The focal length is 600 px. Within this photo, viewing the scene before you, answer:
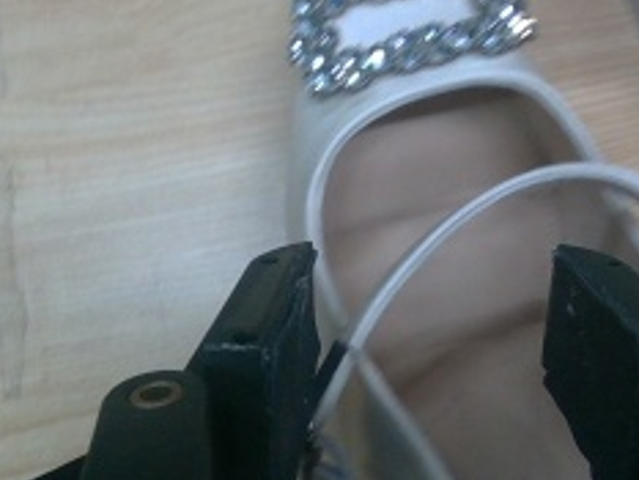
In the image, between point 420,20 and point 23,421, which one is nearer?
point 420,20

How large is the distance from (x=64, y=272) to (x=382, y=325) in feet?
0.31

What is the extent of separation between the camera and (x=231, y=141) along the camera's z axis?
188 millimetres

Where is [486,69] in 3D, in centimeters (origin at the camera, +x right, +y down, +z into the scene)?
(3.8, -3.8, 13.4)

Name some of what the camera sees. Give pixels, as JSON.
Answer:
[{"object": "thin strap", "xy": [541, 179]}]

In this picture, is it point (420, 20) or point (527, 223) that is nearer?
point (420, 20)

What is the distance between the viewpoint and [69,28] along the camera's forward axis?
0.688 ft

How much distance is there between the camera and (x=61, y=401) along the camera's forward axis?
167mm

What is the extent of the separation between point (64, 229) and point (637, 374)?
164mm

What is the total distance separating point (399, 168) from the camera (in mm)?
176

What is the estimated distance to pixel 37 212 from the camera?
0.618 ft

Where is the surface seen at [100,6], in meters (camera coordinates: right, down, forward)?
(-0.072, -0.078, 0.211)

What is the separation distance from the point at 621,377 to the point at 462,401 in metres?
0.08

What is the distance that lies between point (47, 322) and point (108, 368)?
0.077 feet

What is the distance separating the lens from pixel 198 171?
0.19 m

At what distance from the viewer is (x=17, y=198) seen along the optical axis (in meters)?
0.19

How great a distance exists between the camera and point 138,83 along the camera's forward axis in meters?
0.20

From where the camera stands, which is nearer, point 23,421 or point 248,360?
point 248,360
